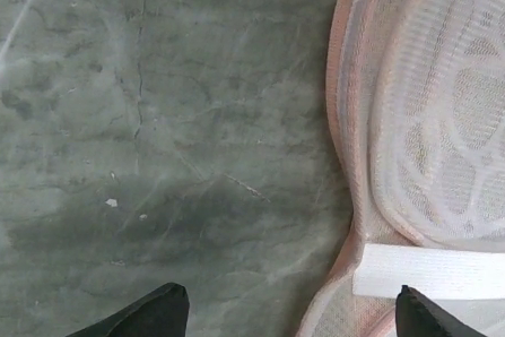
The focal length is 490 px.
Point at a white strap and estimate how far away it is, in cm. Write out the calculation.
Pixel: (449, 273)
Opposite edges: (483, 253), (484, 299)
Span in the image = sqrt((484 - 483)^2 + (299 - 253)^2) = 46 px
Actual span ≈ 2.1 cm
Depth = focal length * actual span / span in the image = 490 * 2.1 / 46 = 22.4 cm
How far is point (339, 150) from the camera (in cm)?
17.1
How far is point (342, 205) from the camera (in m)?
0.199
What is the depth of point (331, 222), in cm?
20.0
